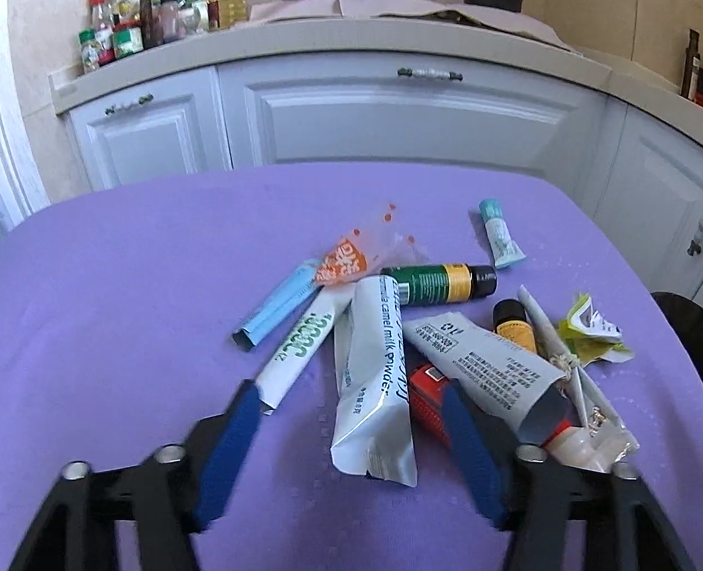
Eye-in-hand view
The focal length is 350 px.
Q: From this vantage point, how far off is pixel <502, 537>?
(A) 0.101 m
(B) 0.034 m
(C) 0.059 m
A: A
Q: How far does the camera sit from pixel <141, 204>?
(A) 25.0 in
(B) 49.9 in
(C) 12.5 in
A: C
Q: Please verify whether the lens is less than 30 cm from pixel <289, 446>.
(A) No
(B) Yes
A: B
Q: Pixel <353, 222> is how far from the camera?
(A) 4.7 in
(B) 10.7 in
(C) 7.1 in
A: B
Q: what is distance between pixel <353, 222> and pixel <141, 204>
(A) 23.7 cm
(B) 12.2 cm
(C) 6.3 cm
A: A
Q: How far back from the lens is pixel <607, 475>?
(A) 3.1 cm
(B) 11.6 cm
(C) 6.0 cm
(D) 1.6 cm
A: C
